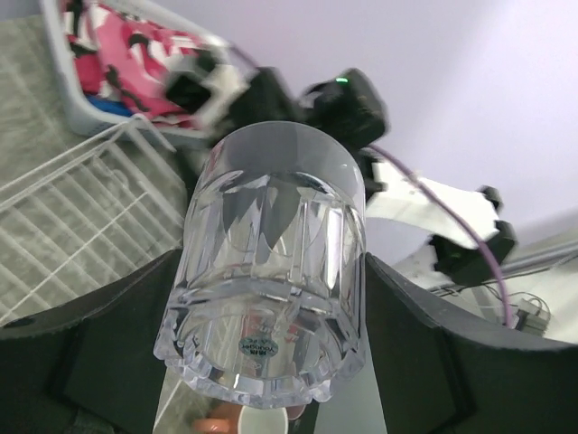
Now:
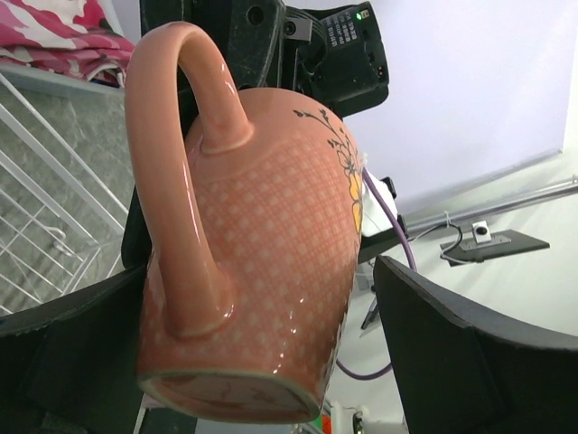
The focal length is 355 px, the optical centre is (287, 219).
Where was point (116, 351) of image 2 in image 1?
on the gripper
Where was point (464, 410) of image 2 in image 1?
on the gripper
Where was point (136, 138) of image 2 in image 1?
moved
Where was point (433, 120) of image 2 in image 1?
[559, 131]
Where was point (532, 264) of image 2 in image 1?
out of view
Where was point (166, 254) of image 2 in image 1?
moved
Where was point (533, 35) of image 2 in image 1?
out of view
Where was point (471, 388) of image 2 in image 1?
on the gripper
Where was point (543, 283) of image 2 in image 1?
out of view
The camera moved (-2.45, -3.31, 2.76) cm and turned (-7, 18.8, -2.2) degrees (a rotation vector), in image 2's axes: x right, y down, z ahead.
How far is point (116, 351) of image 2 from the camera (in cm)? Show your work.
Same point in image 1: it moves with the camera, so can't triangulate
Estimated depth ≈ 9.9 cm
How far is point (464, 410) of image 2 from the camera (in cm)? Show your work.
Same point in image 1: it moves with the camera, so can't triangulate
Estimated depth ≈ 7.3 cm
